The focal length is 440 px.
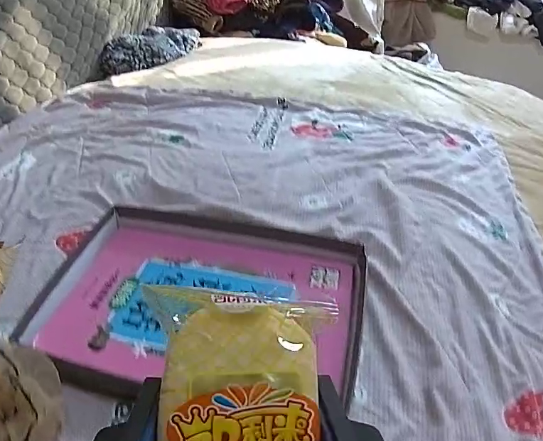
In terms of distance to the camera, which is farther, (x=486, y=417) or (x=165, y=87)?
(x=165, y=87)

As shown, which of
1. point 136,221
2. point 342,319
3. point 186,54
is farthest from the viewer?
point 186,54

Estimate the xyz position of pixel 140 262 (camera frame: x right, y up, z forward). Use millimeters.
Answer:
(-146, -45, 471)

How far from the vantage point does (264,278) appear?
0.46 meters

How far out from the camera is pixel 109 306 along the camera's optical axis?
41.4 cm

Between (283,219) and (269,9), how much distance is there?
1.51 meters

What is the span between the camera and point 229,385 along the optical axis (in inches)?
3.77

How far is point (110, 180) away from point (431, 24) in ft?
8.05

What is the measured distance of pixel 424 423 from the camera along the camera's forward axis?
0.32 metres

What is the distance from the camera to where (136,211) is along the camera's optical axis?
0.51 m

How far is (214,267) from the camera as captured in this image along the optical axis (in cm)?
47.2

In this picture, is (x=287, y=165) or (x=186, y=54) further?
(x=186, y=54)

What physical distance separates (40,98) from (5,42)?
18.5cm

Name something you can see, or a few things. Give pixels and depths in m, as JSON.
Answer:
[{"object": "beige hair scrunchie", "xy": [13, 409], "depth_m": 0.271}]

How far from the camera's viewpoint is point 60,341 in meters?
0.37

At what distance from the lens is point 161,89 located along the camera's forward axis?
0.99 meters

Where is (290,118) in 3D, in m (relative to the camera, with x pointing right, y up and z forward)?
(0.038, 0.199, 0.839)

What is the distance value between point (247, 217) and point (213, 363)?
43.7 cm
